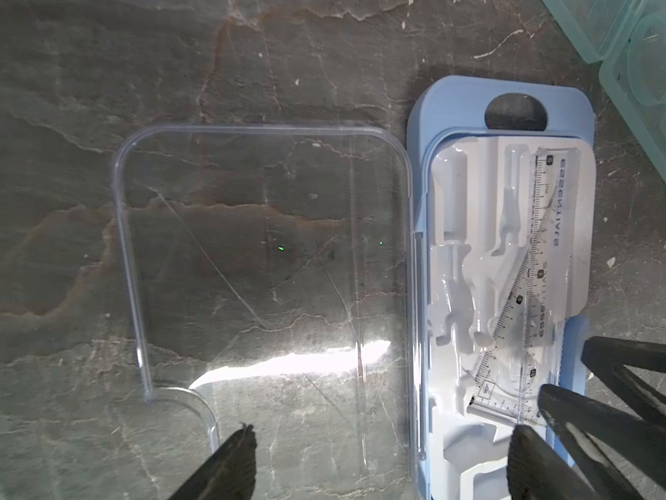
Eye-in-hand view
In the pointing direction, the distance still to close between the jaws and the lid at (262, 216) is 2.5 inches.
Only counting the approach direction, the graduated ruler at (518, 365) is forward of the fingertip plane by 2.8 inches.
The off-center distance of the lid at (262, 216) from the gripper centerline is 1.8 inches to the left.
Measured against the claw, the graduated ruler at (518, 365) lies right.
